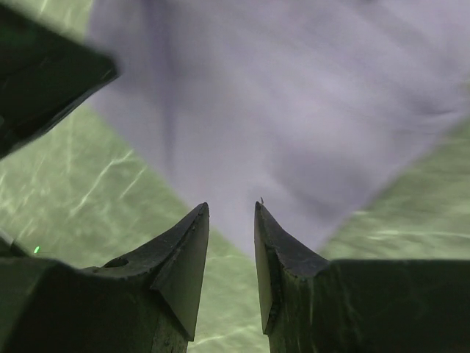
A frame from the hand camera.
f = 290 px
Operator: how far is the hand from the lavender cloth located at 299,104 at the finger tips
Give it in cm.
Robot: about 9 centimeters
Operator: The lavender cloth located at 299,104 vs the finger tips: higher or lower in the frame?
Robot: higher
